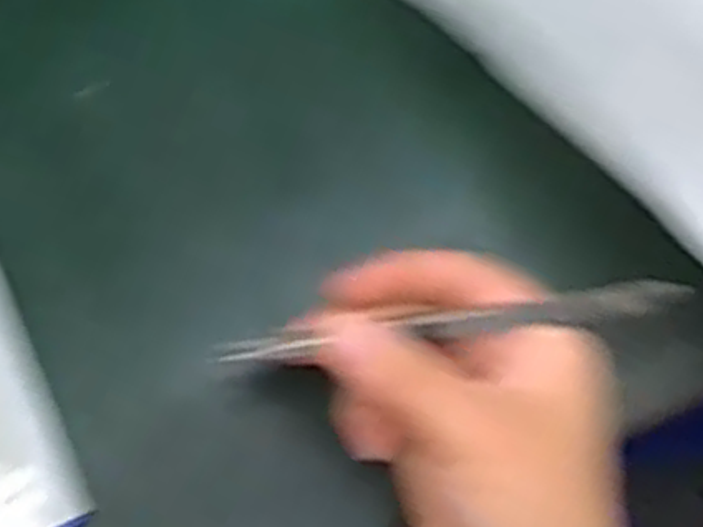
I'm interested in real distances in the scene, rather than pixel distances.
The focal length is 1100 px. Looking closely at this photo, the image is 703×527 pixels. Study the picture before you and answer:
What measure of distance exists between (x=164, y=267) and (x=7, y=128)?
7.9 centimetres

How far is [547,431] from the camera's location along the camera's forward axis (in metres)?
0.33

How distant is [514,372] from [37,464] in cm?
16.4

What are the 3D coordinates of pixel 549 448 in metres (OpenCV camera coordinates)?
(0.057, 0.054, 0.332)

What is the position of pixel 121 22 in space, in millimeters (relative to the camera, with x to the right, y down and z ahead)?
(-86, -91, 407)

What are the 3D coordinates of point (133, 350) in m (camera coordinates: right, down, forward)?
(-0.077, 0.031, 0.384)

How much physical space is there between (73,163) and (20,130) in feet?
0.08

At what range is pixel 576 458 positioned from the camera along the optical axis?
334 mm

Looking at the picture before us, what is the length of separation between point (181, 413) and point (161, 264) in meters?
0.05

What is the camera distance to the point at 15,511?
0.36 metres

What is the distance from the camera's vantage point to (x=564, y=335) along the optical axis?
13.24 inches

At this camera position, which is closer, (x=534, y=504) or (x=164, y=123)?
(x=534, y=504)

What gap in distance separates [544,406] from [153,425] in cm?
13.4

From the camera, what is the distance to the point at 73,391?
0.38 metres

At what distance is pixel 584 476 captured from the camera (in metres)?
0.33

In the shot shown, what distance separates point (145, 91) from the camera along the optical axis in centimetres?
40.3

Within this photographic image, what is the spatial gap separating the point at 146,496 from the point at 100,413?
1.29 inches

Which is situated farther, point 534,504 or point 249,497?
point 249,497

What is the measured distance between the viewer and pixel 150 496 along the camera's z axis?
1.232 ft

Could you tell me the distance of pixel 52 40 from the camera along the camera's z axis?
15.92 inches
